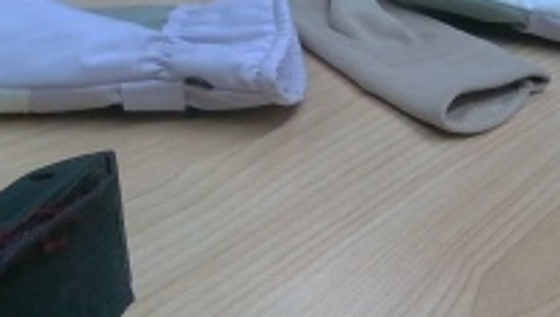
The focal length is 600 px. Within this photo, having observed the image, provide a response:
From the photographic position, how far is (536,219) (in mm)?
207

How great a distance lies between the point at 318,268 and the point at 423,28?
0.21 m

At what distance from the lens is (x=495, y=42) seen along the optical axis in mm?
350

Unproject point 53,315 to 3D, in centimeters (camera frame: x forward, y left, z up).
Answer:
(7.6, 2.7, -1.9)

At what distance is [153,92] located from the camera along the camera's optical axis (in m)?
0.27

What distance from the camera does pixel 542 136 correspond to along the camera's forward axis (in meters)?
0.26

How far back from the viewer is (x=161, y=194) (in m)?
0.23

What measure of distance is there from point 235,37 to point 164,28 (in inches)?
1.49

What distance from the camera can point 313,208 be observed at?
8.63 inches

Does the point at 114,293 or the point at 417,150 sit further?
the point at 417,150

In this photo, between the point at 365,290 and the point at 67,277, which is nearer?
the point at 67,277

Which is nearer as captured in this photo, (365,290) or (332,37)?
(365,290)

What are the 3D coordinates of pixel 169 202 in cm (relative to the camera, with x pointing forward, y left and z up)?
(22.6, 4.0, -1.6)

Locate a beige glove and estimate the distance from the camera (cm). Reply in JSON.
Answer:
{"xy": [423, 53], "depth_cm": 32.2}

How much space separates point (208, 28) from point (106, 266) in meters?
0.20

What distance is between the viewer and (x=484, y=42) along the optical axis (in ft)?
1.07

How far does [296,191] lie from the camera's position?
22.9 cm
